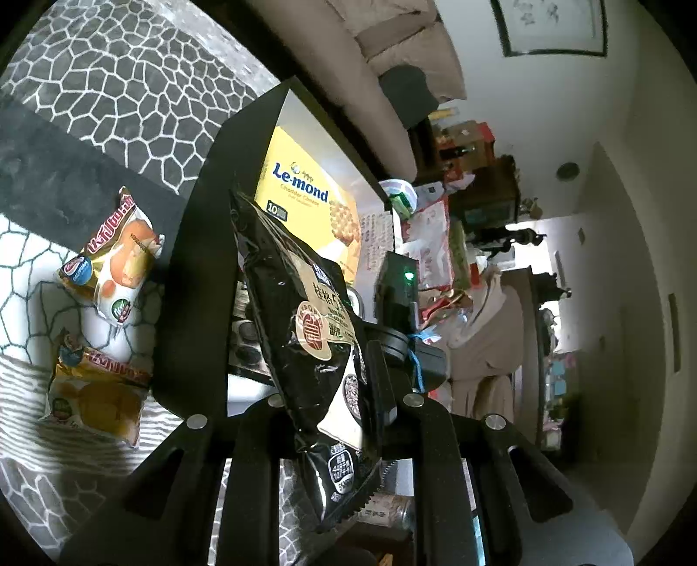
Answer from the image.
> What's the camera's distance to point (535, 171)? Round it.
2.08 m.
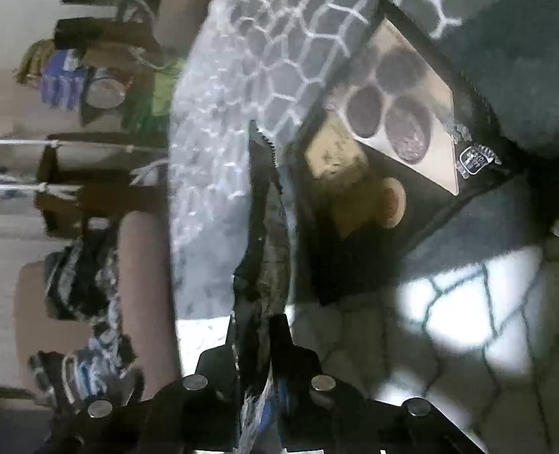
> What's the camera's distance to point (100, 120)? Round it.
1.53 m.
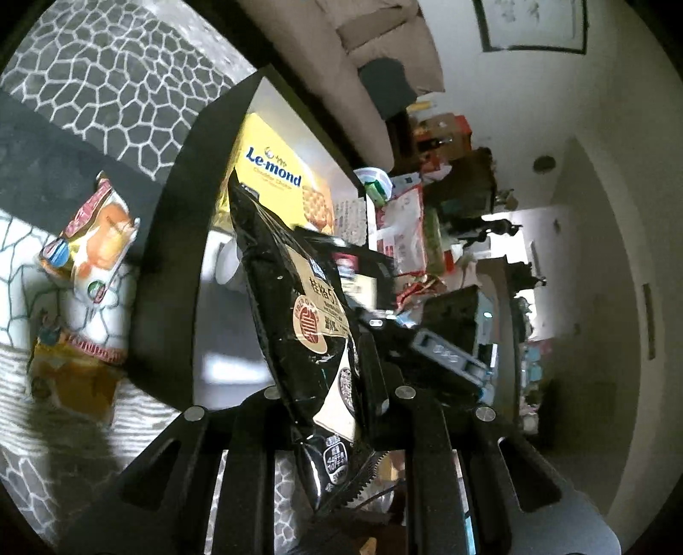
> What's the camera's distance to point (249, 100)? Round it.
0.19 m.
